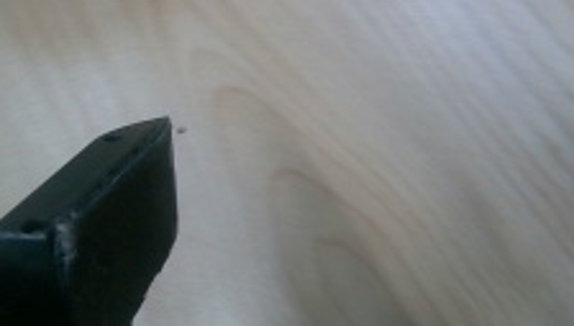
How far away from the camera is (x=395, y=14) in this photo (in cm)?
15.3

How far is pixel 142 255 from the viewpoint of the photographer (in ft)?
0.288

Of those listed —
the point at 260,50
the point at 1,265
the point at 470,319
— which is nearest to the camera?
the point at 1,265

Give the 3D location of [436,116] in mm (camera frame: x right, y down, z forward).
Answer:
(39, -12, 142)

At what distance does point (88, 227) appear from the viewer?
0.071 meters

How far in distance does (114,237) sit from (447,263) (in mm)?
82

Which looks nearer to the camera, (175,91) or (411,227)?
(411,227)

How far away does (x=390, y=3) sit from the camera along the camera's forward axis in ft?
0.507

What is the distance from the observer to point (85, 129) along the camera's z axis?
0.164 meters

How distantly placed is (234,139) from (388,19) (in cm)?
5.5

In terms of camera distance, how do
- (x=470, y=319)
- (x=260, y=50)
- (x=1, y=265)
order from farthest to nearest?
(x=260, y=50) > (x=470, y=319) > (x=1, y=265)

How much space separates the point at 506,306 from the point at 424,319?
0.019 meters

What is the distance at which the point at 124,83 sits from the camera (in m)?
0.166

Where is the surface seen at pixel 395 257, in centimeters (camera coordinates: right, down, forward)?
(2.7, 2.3, 13.5)

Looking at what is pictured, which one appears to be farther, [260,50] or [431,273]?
[260,50]

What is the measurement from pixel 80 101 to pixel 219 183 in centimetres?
5.1

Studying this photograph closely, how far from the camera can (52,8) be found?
0.180m

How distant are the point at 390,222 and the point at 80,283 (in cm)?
8.4

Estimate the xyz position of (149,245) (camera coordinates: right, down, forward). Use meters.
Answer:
(-0.021, 0.013, 0.091)

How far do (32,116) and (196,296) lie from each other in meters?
0.075

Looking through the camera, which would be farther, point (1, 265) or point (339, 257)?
point (339, 257)

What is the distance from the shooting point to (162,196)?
0.313ft

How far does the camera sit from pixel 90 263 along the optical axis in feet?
0.238
